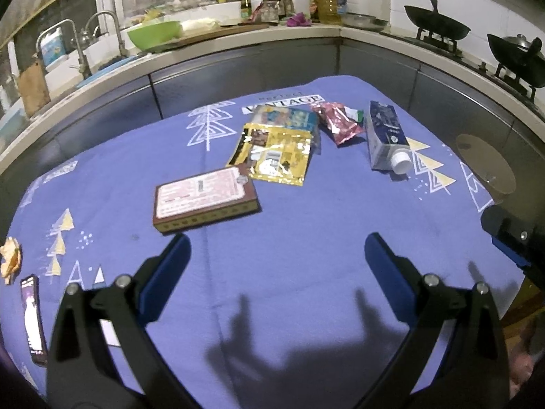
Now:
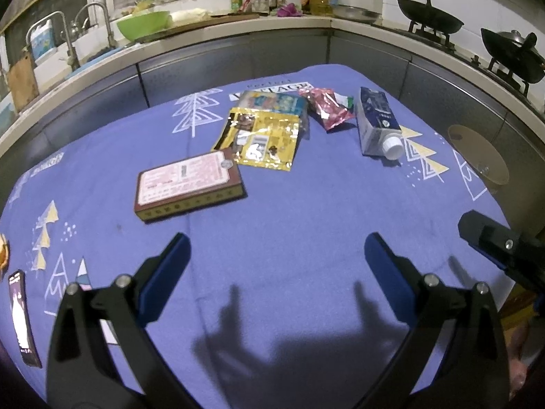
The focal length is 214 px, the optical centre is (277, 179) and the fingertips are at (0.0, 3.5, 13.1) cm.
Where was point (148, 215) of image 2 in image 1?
[166, 228]
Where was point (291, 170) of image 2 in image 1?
[303, 185]
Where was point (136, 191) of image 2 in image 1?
[154, 204]
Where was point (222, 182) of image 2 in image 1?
[238, 198]
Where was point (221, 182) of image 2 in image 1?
[237, 198]
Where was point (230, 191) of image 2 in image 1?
[246, 206]
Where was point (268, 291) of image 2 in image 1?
[278, 299]
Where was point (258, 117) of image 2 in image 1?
[271, 133]
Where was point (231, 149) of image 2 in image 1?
[245, 164]
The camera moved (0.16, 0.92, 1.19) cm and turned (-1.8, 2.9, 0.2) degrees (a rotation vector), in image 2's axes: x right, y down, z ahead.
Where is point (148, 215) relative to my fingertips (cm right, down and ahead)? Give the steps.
Same point in image 1: (166, 228)
Lens distortion: too large to triangulate
Estimated depth ≈ 19.4 cm
Right of the camera ≈ -13.7 cm
Down from the camera ≈ 3.9 cm
From the fingertips = (right, down, depth) - fingertips = (-13.7, 3.9, 19.4) - (0.0, 3.5, 13.1) = (-13.7, 0.4, 6.3) cm
Is that point where the fingertips would close? no
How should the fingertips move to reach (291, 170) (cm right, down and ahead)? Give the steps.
Same point in image 1: (303, 185)
Lens distortion: small
Corrected for the turn = (303, 185) rotated by (1.8, -2.9, -0.2) degrees = (292, 178)
Shift in y = 178 - 170 = 8 px, too small to triangulate
Estimated depth ≈ 25.1 cm
Right of the camera = (x - centre x) * depth / focal length = (291 - 277) * 25.1 / 214 = 1.6 cm
Down from the camera = (y - centre y) * depth / focal length = (170 - 179) * 25.1 / 214 = -1.1 cm
From the fingertips = (right, down, depth) - fingertips = (1.6, -1.1, 25.1) - (0.0, 3.5, 13.1) = (1.6, -4.6, 12.0) cm
Is that point where the fingertips would close? no
